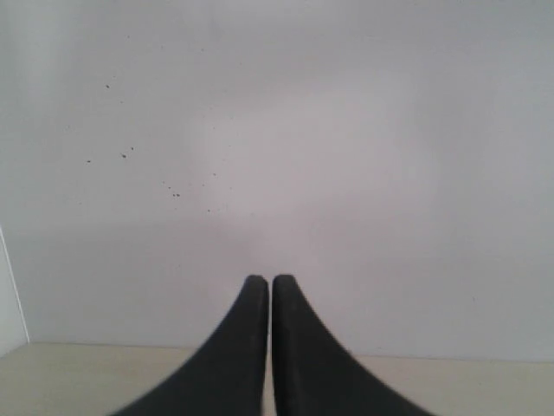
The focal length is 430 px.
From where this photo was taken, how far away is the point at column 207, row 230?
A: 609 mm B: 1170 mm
A

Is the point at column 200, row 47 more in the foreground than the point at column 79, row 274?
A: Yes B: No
A

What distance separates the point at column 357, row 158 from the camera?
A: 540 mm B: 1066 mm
A

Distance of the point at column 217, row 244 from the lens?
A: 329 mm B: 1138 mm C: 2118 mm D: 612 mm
D

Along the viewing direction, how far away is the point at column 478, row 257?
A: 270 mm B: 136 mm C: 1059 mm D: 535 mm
D

